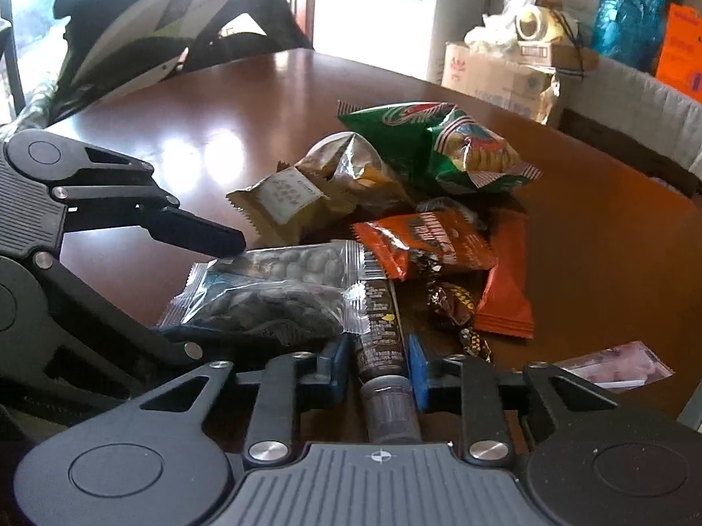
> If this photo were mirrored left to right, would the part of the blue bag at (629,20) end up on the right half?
no
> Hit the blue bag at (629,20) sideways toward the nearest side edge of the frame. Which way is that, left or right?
right
